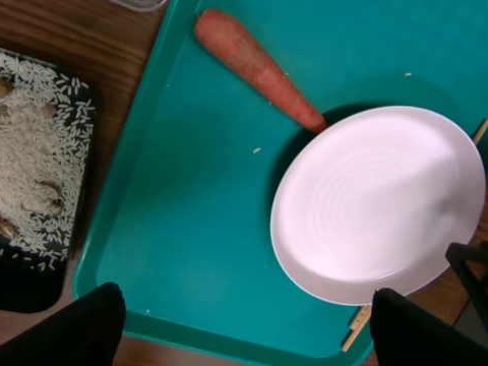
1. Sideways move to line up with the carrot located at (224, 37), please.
left by 16 mm
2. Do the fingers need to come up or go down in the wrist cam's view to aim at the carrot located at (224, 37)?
up
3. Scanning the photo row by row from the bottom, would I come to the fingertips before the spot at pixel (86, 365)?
no
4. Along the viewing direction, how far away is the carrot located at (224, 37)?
217 mm
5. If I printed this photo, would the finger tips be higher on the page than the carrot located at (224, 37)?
no
